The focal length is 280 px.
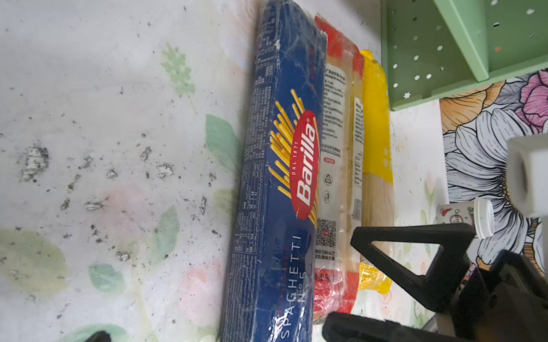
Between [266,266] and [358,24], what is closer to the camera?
[266,266]

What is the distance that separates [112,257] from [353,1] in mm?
428

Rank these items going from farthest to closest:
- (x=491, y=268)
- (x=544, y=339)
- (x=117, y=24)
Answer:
(x=491, y=268) → (x=117, y=24) → (x=544, y=339)

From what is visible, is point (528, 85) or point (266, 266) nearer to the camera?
point (266, 266)

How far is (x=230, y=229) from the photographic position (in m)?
0.22

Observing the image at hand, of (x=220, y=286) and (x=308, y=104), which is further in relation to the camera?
(x=308, y=104)

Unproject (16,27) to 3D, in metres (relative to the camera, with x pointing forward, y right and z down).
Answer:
(0.138, -0.131, -0.068)

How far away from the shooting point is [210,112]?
218 millimetres

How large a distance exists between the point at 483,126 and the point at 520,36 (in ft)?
1.24

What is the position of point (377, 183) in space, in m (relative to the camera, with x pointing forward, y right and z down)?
(0.341, 0.118, 0.014)

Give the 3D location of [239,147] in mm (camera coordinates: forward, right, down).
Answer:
(235, -30, -18)

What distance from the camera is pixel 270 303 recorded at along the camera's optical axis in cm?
19.1

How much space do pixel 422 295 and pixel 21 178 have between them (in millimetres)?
270

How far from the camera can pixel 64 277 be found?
13.8cm

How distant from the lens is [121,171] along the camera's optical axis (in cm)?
16.6

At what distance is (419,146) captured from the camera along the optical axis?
0.56 meters

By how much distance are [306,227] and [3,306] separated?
18.2cm

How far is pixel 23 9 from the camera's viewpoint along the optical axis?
0.14m

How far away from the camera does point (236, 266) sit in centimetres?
20.2

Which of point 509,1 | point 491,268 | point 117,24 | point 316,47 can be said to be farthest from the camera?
point 509,1

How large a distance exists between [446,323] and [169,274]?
0.629 feet

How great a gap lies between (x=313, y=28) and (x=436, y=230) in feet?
0.61

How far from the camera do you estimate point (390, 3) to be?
1.600ft
